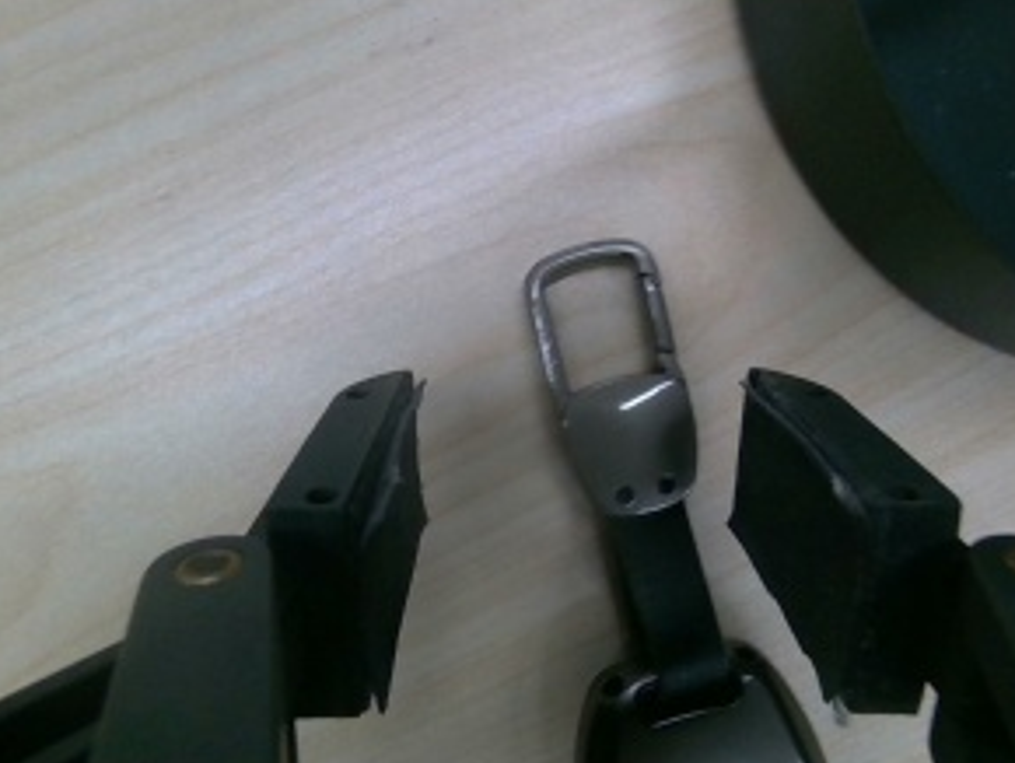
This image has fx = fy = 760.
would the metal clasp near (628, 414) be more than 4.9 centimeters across No.
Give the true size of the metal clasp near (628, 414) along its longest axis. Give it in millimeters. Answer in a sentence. Along its longest axis, the metal clasp near (628, 414) measures 43 millimeters.
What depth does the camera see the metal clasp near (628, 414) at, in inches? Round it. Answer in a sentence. Along the camera's viewing axis, the metal clasp near (628, 414) is 5 inches out.
